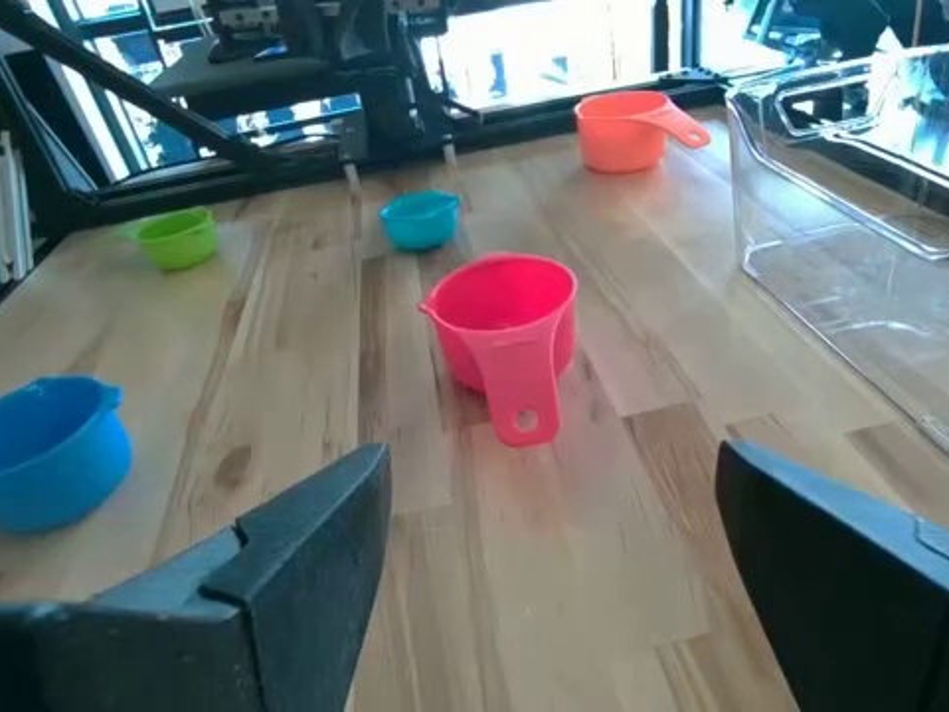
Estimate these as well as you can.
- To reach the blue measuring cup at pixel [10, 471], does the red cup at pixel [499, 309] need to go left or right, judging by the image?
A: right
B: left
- B
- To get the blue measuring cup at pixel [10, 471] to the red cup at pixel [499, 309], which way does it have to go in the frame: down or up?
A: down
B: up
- B
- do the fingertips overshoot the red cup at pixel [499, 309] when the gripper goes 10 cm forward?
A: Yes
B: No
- B
